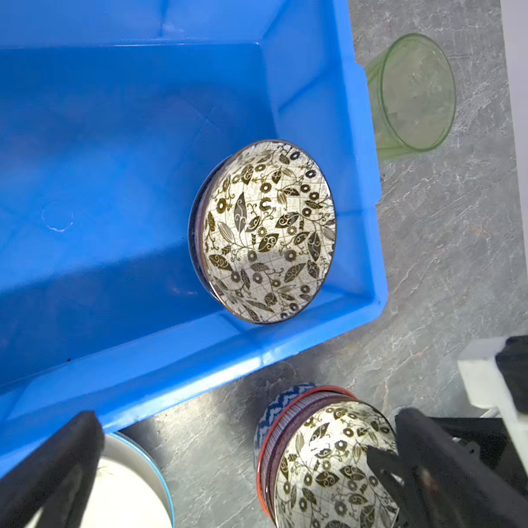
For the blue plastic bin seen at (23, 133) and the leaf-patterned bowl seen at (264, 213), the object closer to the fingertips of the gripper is the leaf-patterned bowl.
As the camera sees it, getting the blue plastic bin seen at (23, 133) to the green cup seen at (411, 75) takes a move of 11.2 inches to the right, 1.8 inches up and 0.6 inches forward.
